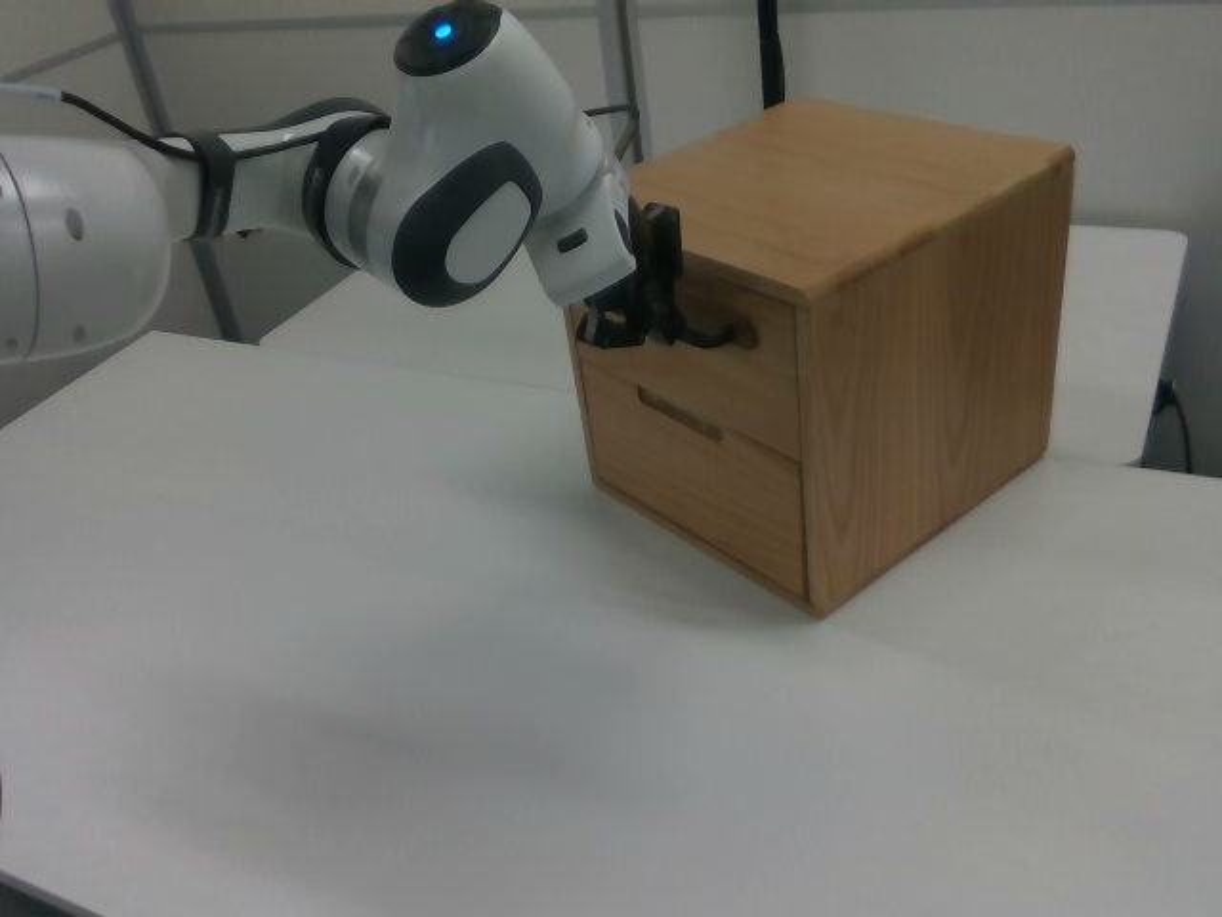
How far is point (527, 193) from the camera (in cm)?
71.9
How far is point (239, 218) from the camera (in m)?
0.728
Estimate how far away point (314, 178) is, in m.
0.737
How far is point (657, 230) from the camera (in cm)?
91.4
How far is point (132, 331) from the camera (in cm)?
58.8
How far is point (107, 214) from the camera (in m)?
0.549
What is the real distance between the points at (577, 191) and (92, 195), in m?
0.320
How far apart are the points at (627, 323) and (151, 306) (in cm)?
42.7
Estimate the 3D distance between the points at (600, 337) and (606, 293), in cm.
3.4
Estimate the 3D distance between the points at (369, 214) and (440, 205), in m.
0.047
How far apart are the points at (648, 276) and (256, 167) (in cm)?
31.6
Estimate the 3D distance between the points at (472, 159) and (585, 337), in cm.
22.8
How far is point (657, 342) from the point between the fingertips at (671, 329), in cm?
2.7
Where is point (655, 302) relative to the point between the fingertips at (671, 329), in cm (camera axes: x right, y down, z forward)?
-1.4, -2.0, -2.0
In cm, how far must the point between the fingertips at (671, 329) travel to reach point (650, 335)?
3.5
